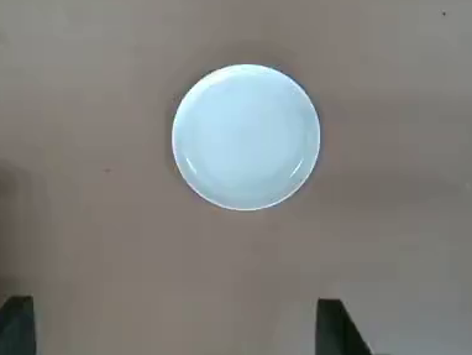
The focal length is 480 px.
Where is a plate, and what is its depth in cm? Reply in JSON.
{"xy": [246, 124], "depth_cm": 60.4}
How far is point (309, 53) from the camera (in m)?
0.59
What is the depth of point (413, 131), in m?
0.61
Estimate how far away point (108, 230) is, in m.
0.65
